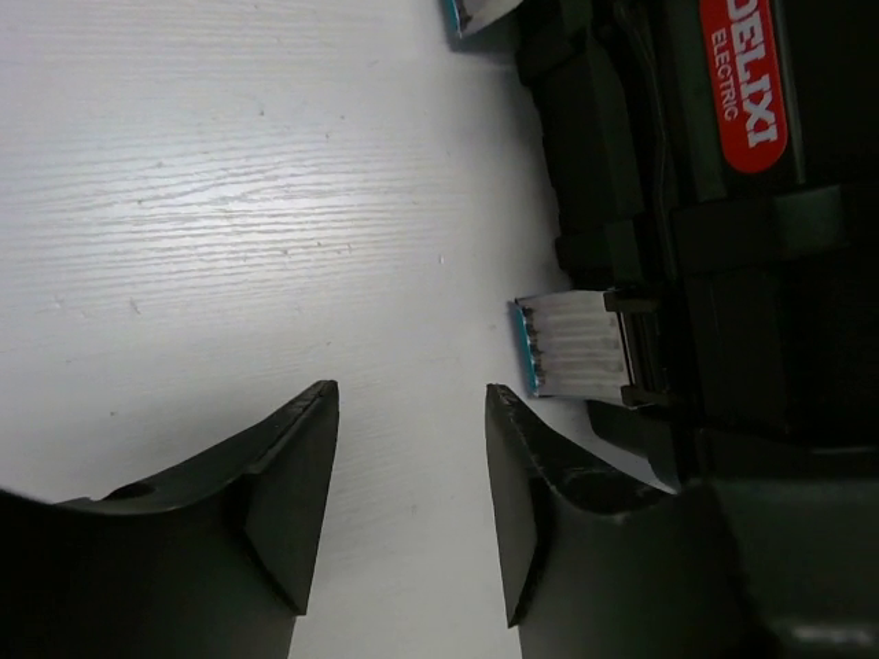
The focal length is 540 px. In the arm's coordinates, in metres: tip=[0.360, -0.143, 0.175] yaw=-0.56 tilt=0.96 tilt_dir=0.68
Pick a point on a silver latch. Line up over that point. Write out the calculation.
Silver latch: pixel (577, 348)
Where the gripper would land: (301, 365)
Offset right in the image ~ 0.145 m
Offset up in the image ~ 0.008 m
Image right, in the arm's axes = (cos(yaw), sin(yaw)) = (cos(-0.56), sin(-0.56)) = (0.847, -0.531)
Image up, in the arm's axes = (-sin(yaw), cos(yaw)) = (0.531, 0.847)
Move = offset right * image right + offset up * image up = 0.145 * (0.847, -0.531) + 0.008 * (0.531, 0.847) = (0.127, -0.070) m
Goal = tip + move = (0.360, -0.143) + (0.127, -0.070) = (0.487, -0.213) m
Length of the move = sqrt(0.127**2 + (-0.070)**2) = 0.145 m
Already lined up (within 0.02 m)? 0.145 >= 0.02, so no
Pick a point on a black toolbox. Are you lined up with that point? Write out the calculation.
Black toolbox: pixel (769, 275)
Where the gripper would land: (301, 365)
Offset right in the image ~ 0.154 m
Offset up in the image ~ 0.040 m
Image right, in the arm's axes = (cos(yaw), sin(yaw)) = (cos(-0.56), sin(-0.56)) = (0.847, -0.531)
Image up, in the arm's axes = (-sin(yaw), cos(yaw)) = (0.531, 0.847)
Move = offset right * image right + offset up * image up = 0.154 * (0.847, -0.531) + 0.040 * (0.531, 0.847) = (0.152, -0.048) m
Goal = tip + move = (0.360, -0.143) + (0.152, -0.048) = (0.512, -0.191) m
Length of the move = sqrt(0.152**2 + (-0.048)**2) = 0.159 m
Lined up (within 0.02 m)? 0.159 >= 0.02, so no
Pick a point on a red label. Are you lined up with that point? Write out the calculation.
Red label: pixel (742, 83)
Where the gripper would land: (301, 365)
Offset right in the image ~ 0.139 m
Offset up in the image ~ 0.113 m
Image right, in the arm's axes = (cos(yaw), sin(yaw)) = (cos(-0.56), sin(-0.56)) = (0.847, -0.531)
Image up, in the arm's axes = (-sin(yaw), cos(yaw)) = (0.531, 0.847)
Move = offset right * image right + offset up * image up = 0.139 * (0.847, -0.531) + 0.113 * (0.531, 0.847) = (0.178, 0.022) m
Goal = tip + move = (0.360, -0.143) + (0.178, 0.022) = (0.538, -0.121) m
Length of the move = sqrt(0.178**2 + 0.022**2) = 0.179 m
Lined up (within 0.02 m)? 0.179 >= 0.02, so no
